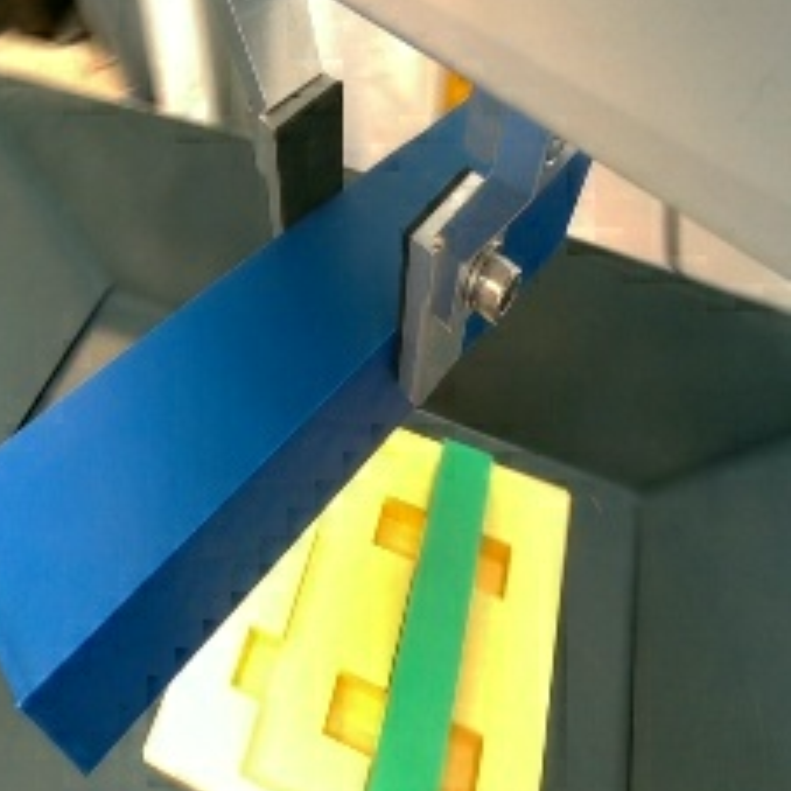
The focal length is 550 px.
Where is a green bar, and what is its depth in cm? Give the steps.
Location: (411, 761)
Opposite edges: (401, 647), (460, 657)
Apparent span = √((460 − 401)² + (657 − 647)²) = 60 px
True span ≈ 3.5 cm
Depth = focal length × true span ÷ apparent span = 550 × 3.5 ÷ 60 = 32.1 cm
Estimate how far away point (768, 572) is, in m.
0.36
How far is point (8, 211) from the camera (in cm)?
51.0
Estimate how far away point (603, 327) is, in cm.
40.6
